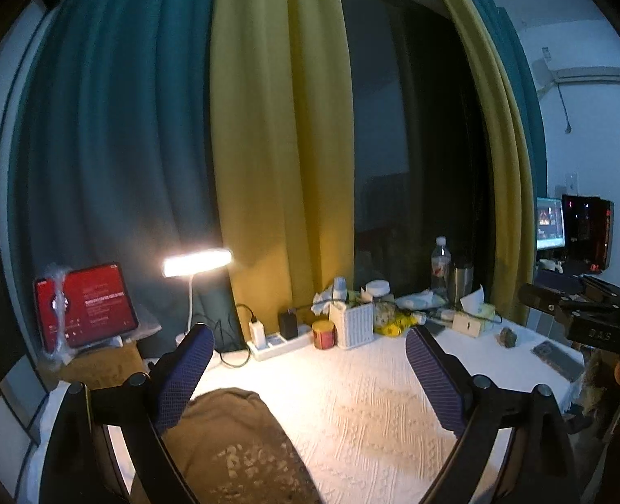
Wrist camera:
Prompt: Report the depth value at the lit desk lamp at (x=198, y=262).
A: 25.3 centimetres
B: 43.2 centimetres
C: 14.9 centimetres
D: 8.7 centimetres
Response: B

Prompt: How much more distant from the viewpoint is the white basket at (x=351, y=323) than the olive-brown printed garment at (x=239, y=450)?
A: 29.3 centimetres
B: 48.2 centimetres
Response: A

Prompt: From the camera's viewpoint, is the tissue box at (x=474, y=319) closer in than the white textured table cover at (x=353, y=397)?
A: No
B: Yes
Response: A

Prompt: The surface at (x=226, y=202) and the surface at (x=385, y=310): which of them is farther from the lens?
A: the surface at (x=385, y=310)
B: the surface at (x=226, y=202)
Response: A

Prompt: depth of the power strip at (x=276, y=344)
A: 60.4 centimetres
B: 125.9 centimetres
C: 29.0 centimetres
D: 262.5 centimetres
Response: A

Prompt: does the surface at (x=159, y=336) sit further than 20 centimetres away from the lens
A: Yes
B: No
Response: A

